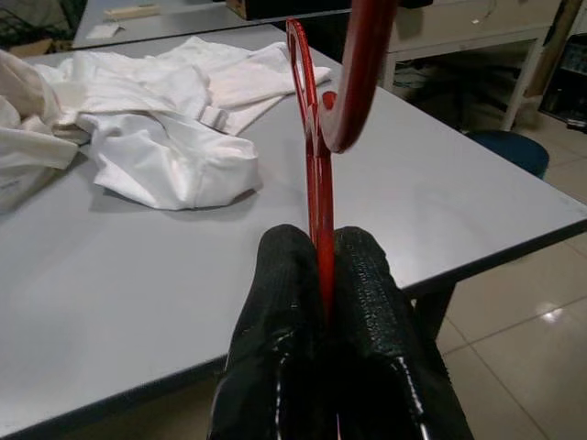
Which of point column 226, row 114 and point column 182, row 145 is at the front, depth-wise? Point column 182, row 145.
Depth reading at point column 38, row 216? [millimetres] 283 mm.
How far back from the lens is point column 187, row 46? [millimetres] 618 mm.
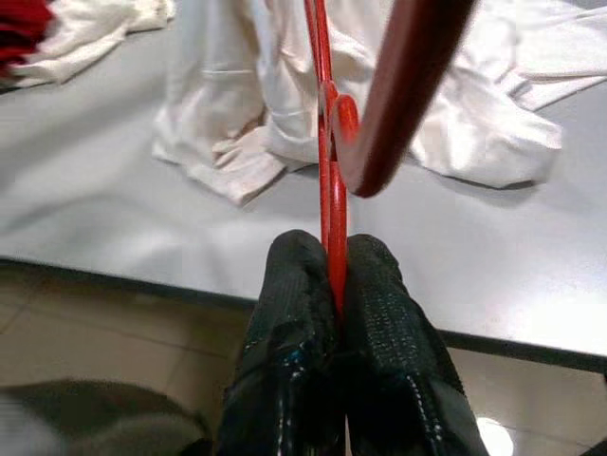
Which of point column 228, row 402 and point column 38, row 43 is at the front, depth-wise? Point column 228, row 402.
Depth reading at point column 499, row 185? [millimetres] 270 mm.
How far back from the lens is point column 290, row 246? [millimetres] 79 mm.
